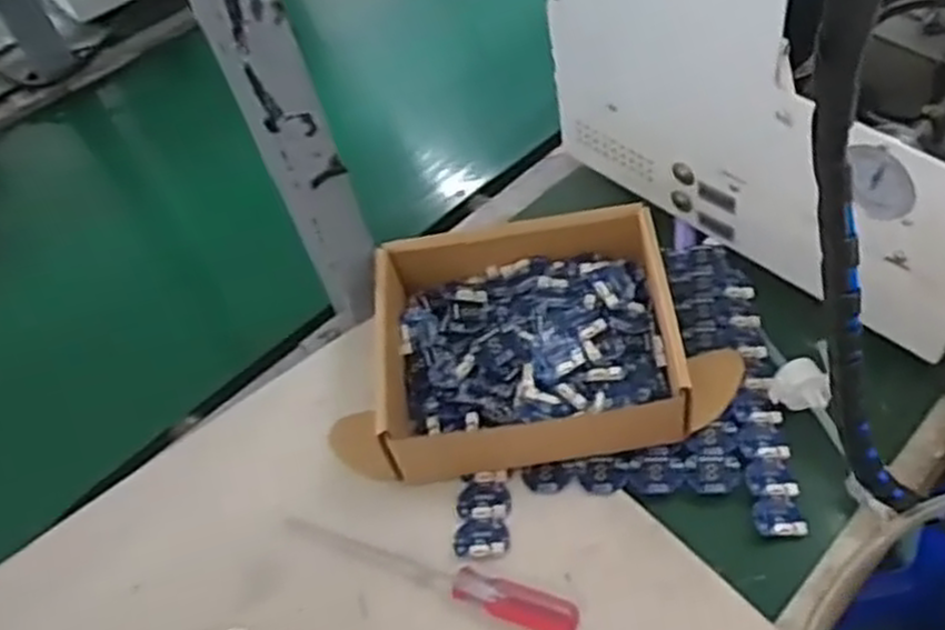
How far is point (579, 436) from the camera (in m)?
0.481
